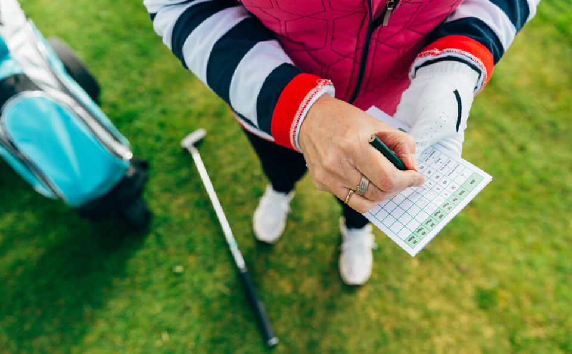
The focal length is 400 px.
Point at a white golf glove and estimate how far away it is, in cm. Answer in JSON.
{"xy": [438, 105], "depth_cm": 64.2}
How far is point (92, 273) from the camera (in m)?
1.161
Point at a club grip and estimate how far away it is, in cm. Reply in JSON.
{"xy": [259, 310], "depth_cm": 108.8}
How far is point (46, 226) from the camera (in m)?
1.210
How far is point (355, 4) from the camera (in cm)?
56.4
